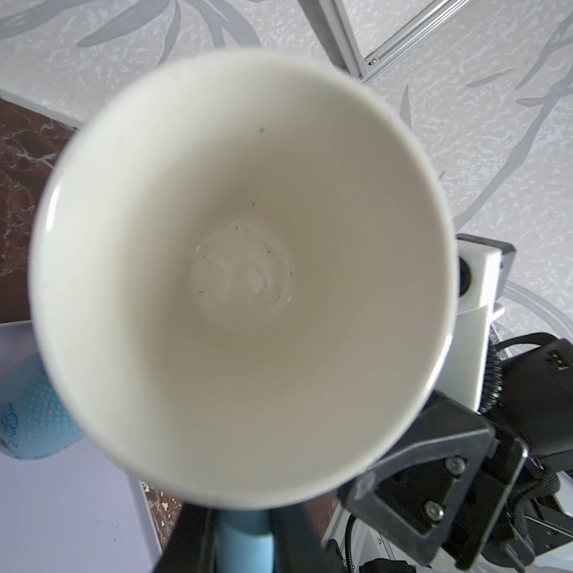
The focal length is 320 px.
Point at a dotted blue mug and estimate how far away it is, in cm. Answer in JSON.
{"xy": [29, 422], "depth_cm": 23.8}
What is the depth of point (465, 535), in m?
0.15
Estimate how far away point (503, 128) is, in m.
0.60
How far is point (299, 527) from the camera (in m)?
0.06
